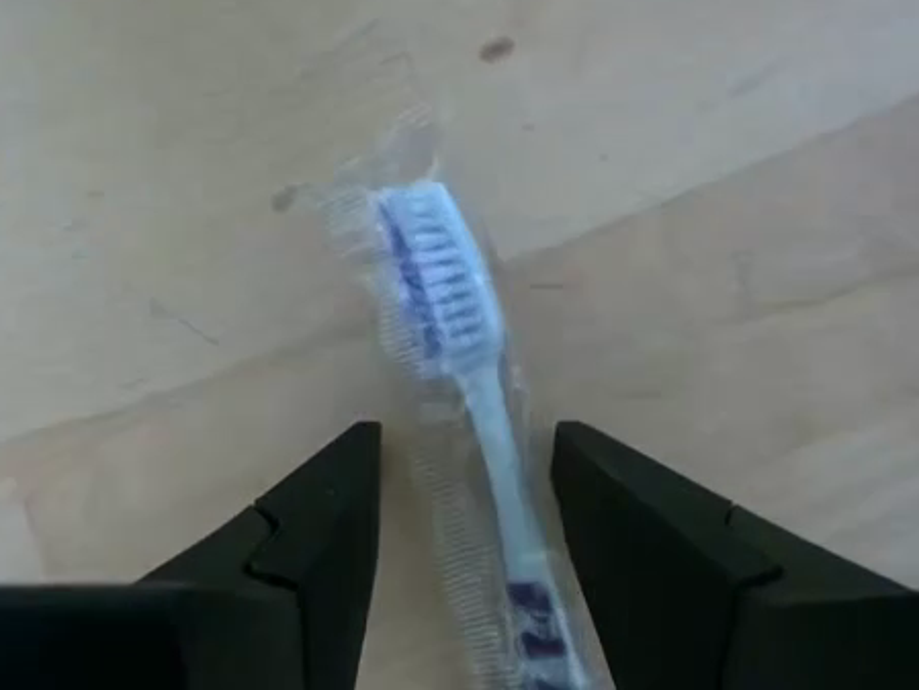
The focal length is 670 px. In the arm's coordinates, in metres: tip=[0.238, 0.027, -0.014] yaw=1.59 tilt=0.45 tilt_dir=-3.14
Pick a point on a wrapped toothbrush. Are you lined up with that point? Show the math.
Wrapped toothbrush: pixel (459, 363)
Spot straight below the gripper: (465, 443)
Error right in the picture ~ -0.002 m
Error up in the picture ~ 0.013 m
Picture right, in the arm's axes = (cos(yaw), sin(yaw)) = (cos(1.59), sin(1.59)) = (-0.019, 1.000)
Picture up, in the arm's axes = (-sin(yaw), cos(yaw)) = (-1.000, -0.019)
Move = error right * picture right + error up * picture up = -0.002 * (-0.019, 1.000) + 0.013 * (-1.000, -0.019) = (-0.013, -0.002) m
Target = tip + move = (0.238, 0.027) + (-0.013, -0.002) = (0.225, 0.025) m
Distance to move = sqrt((-0.013)**2 + (-0.002)**2) = 0.013 m
Lined up (within 0.02 m)? 0.013 < 0.02, so yes
